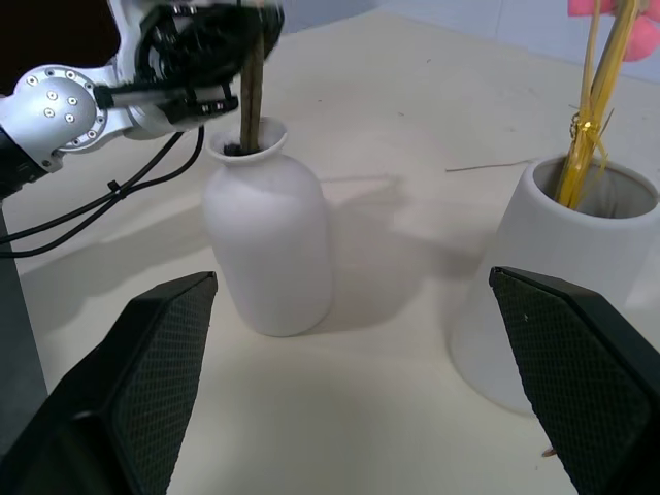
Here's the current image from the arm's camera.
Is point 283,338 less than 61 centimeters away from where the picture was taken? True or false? True.
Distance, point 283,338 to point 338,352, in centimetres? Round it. 4
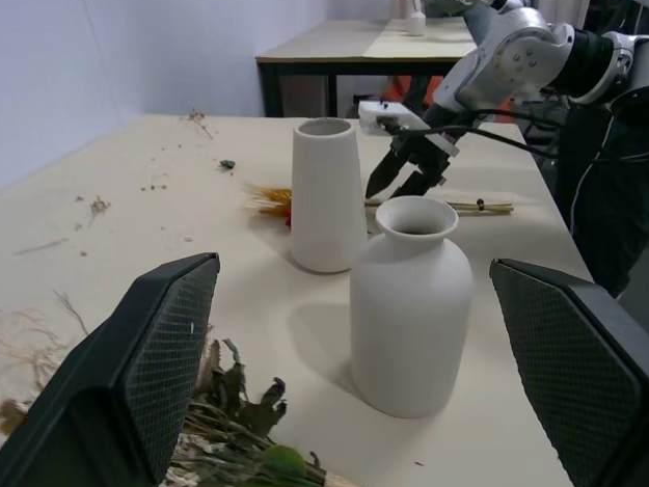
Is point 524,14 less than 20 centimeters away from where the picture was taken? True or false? False.
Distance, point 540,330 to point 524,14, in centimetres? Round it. 36
